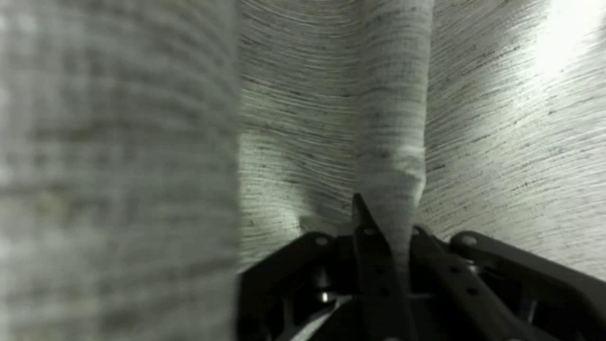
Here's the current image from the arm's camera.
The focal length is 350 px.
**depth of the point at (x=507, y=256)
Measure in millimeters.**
110

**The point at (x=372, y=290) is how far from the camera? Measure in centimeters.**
8.9

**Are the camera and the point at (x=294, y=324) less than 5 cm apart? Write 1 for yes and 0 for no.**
0

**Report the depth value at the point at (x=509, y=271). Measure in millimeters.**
106

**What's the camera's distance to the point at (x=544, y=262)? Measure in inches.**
4.2

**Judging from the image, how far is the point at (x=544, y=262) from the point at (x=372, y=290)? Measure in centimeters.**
6.0

